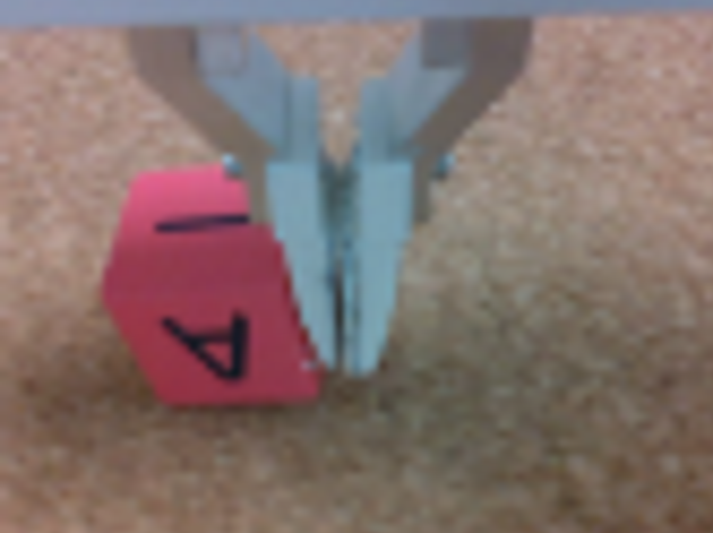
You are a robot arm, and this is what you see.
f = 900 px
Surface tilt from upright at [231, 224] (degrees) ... 75 deg
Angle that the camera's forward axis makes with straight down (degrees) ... 43 deg
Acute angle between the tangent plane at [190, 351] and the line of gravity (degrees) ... 1 deg
